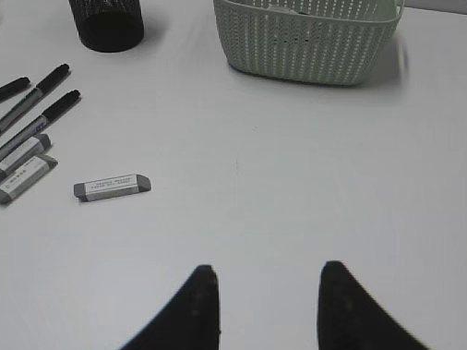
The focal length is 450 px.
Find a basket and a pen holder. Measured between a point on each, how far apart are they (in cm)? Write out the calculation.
Basket: at (306, 36), depth: about 44.9 cm
Pen holder: at (107, 22), depth: about 49.3 cm
Difference across the image: about 21.5 cm
Depth difference = 49.3 - 44.9 = 4.4 cm
Total distance = sqrt(difference across the image^2 + depth difference^2) = sqrt(21.5^2 + 4.4^2) = 21.9 cm
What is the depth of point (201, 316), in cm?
9.2
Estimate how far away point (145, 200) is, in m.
0.390
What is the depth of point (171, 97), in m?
0.474
